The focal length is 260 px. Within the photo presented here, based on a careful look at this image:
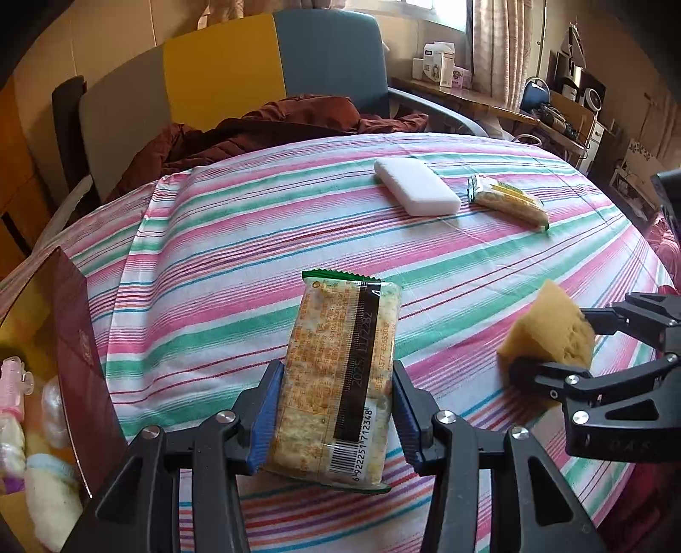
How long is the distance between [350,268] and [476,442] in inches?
5.58

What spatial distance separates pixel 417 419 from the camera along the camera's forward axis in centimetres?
7.5

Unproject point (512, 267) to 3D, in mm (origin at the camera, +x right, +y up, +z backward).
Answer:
(151, 26, -185)

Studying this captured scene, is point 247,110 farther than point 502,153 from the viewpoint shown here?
Yes

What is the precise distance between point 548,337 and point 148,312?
27.2cm

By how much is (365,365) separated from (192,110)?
2.952 ft

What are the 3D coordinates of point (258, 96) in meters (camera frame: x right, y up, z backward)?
(-0.239, 0.633, -0.619)

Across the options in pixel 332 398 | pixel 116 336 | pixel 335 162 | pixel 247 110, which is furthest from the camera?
pixel 247 110

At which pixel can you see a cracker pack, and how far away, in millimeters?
(341, 379), 102 millimeters

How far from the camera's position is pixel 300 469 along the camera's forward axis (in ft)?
0.276

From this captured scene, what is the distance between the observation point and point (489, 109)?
0.627 metres

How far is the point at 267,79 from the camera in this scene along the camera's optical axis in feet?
1.926

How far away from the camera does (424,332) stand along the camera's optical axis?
5.94 inches

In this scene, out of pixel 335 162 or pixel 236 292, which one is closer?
pixel 236 292

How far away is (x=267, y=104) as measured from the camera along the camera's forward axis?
422 mm

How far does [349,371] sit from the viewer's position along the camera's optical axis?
4.08 inches

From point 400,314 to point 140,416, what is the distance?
0.180 m

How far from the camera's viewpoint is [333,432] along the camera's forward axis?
0.300ft

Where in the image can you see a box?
[81, 362]
